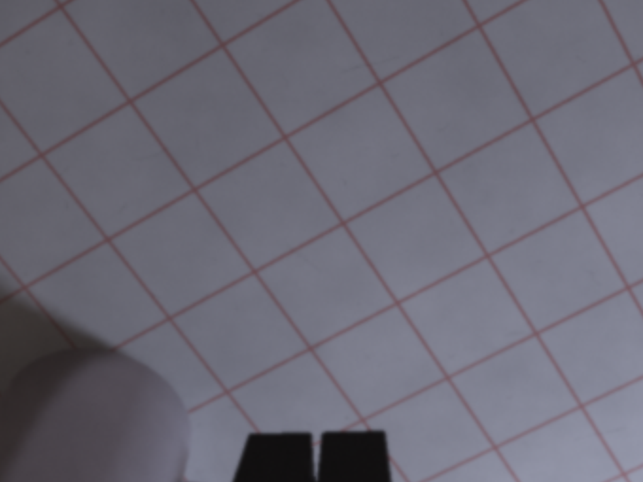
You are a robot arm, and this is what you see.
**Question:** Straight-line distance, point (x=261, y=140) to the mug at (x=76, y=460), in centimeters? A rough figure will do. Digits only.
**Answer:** 12

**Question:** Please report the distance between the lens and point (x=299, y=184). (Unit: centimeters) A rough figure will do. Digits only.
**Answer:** 37

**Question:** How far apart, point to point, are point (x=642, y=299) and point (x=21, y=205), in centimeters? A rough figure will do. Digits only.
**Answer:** 23

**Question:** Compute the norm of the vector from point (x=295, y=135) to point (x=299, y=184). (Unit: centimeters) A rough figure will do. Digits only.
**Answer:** 2

